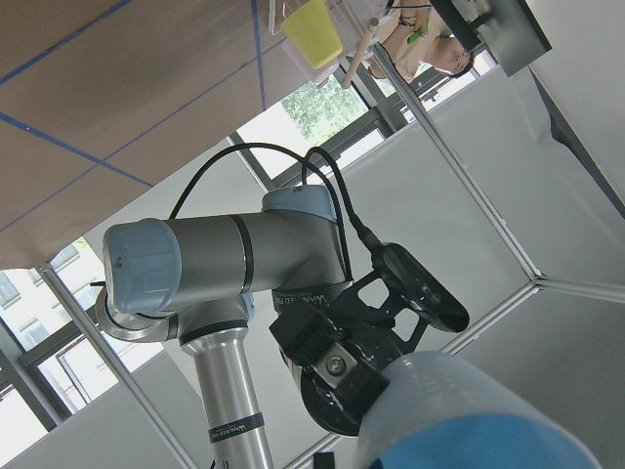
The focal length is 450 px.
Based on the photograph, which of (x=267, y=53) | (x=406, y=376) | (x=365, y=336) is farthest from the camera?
(x=267, y=53)

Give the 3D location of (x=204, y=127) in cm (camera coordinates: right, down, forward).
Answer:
(-27.4, -27.7, 114.6)

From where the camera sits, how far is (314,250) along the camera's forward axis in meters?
0.457

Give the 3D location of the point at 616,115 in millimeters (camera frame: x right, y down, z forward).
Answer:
(1636, -654, 2435)

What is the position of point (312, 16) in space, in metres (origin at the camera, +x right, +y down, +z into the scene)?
(-0.002, -0.323, 0.663)

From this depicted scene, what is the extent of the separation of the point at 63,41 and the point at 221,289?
37.4 cm

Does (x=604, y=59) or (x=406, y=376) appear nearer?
(x=406, y=376)

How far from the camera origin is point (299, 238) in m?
0.454

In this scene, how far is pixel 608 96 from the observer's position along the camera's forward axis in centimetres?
239.3

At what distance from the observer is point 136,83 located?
0.737 m

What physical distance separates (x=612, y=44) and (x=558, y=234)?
44.74 inches

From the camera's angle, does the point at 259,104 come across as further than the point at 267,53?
Yes

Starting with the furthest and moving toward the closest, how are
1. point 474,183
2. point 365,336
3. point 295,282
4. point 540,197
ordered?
point 540,197 → point 474,183 → point 295,282 → point 365,336

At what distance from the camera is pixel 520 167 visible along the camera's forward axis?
9.294 feet

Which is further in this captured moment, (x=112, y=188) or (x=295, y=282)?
(x=112, y=188)

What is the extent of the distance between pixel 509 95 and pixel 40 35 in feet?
9.370

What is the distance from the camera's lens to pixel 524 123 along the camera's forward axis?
9.304ft

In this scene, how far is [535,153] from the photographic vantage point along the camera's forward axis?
9.321 ft

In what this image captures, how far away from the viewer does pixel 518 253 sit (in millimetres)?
1390

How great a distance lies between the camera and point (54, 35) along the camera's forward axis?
0.521 metres

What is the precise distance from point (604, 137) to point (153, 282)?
2.953 m

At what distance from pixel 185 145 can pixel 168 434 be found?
32.01 inches

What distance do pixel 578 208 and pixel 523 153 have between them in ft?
1.618
